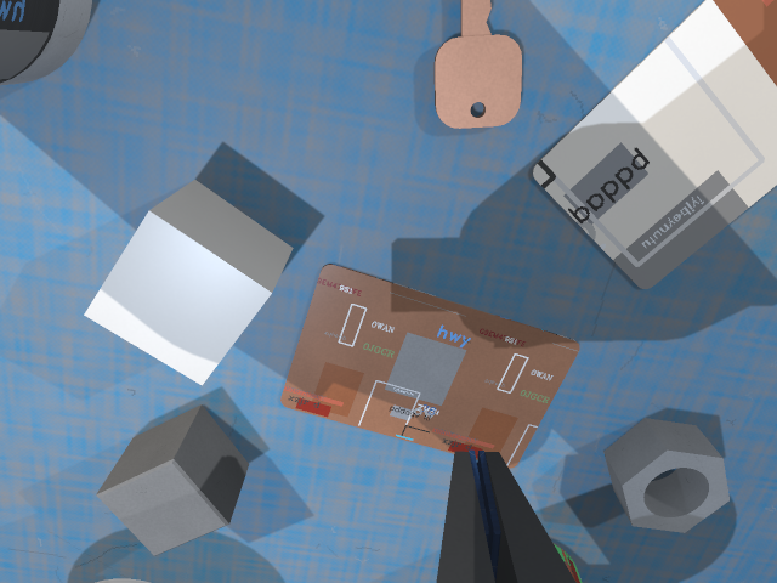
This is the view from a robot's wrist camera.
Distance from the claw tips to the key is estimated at 101 millimeters.
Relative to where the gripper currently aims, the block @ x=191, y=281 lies 68 millimeters left and 42 millimeters up.
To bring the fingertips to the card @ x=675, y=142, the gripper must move 57 millimeters right, 69 millimeters up and 55 millimeters forward.
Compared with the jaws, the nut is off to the right.
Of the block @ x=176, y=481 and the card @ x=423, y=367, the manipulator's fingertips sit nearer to the card.
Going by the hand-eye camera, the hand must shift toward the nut down.
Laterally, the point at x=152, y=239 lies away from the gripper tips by 76 millimeters left.
